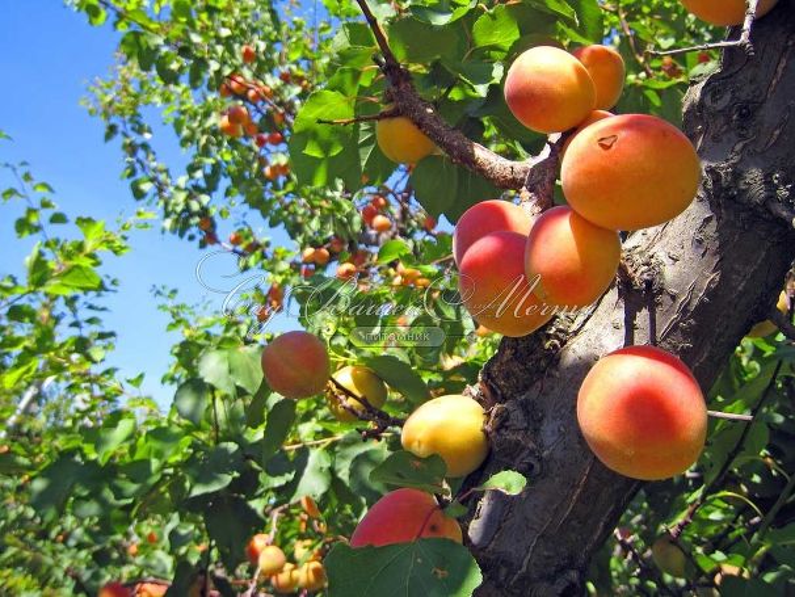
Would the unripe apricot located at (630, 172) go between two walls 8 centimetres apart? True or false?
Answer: true
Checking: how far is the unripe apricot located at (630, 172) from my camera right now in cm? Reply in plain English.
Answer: 33.9 centimetres or so.
